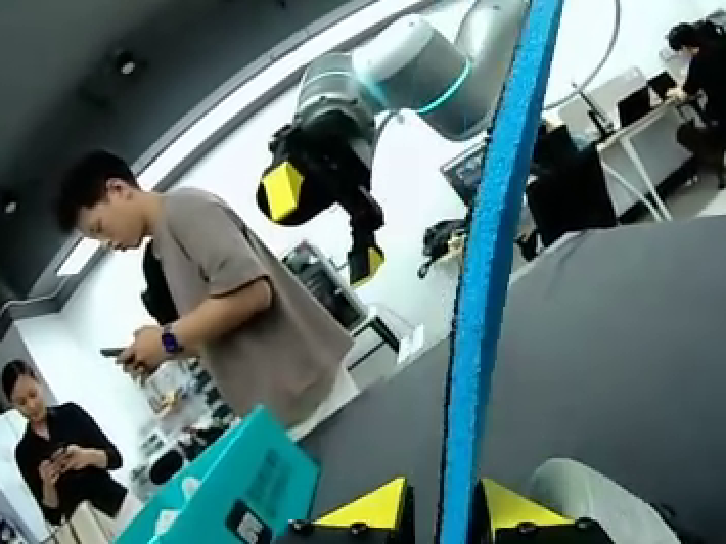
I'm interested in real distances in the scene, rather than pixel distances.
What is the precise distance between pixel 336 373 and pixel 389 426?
0.410m

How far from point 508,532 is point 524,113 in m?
0.086

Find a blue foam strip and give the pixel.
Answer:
(487, 268)

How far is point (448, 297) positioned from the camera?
3.039 m

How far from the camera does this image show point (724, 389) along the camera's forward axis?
198mm

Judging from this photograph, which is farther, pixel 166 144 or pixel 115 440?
pixel 115 440

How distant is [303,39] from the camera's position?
9.065 ft

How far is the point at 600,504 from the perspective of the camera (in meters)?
0.088

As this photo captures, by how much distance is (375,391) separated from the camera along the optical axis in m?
0.838

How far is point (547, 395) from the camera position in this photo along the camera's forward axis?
0.373 meters

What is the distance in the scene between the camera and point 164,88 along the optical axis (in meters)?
2.788

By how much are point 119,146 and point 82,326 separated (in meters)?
1.520

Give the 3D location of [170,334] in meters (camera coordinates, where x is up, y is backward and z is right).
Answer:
(-0.122, -0.863, -0.419)

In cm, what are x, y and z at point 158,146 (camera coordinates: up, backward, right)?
(91.5, -278.4, -149.6)

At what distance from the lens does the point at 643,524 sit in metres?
0.085

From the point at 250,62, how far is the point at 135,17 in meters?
0.954

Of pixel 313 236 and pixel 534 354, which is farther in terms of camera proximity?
pixel 313 236

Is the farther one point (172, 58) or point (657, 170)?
point (657, 170)
